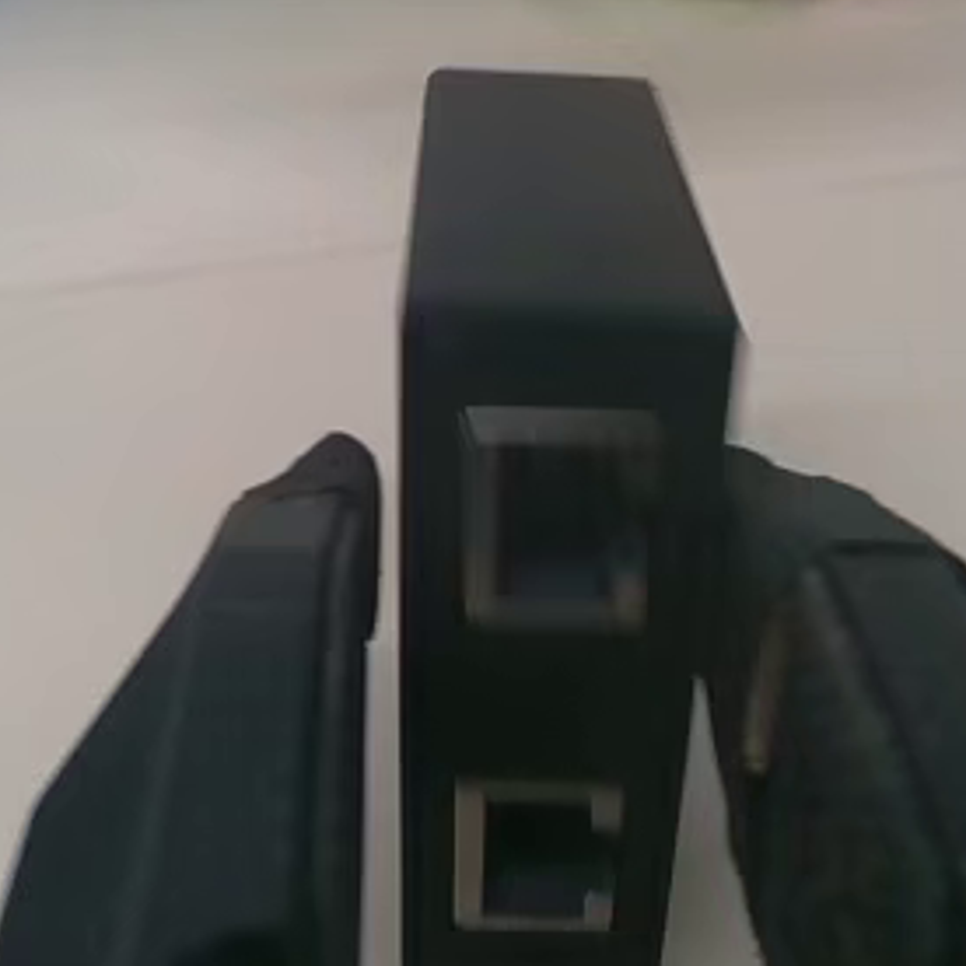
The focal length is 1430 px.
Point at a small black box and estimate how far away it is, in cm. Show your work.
Pixel: (565, 285)
Opposite edges: (400, 533), (708, 533)
Size in the image = 708 - 400 = 308 px
Actual size: about 1.9 cm
Distance from the camera = focal length * actual size / size in the image = 1430 * 1.9 / 308 = 8.8 cm
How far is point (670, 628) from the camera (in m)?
0.090
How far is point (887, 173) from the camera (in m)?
0.225
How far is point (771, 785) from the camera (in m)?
0.078
